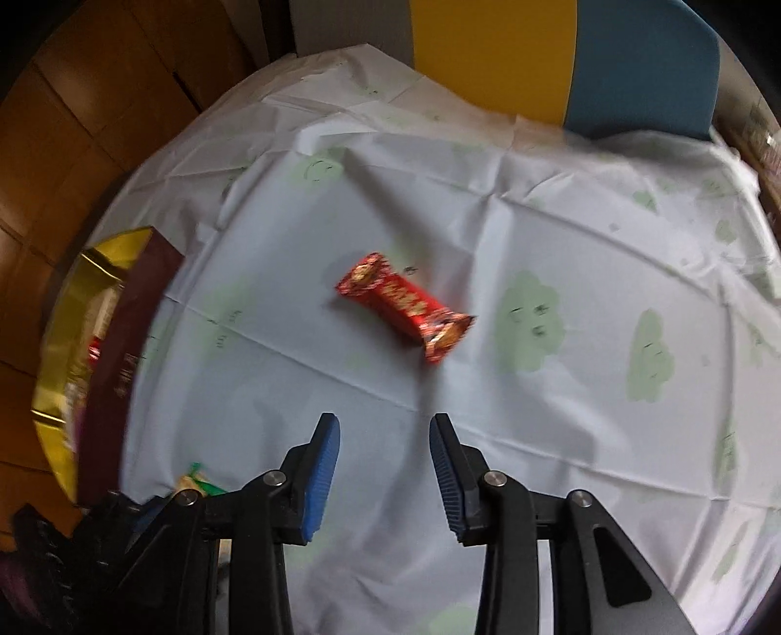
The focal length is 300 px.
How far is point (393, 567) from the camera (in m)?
0.133
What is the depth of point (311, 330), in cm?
18.8
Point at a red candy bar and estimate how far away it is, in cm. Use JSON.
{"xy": [405, 306], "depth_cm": 16.7}
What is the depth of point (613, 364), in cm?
14.8
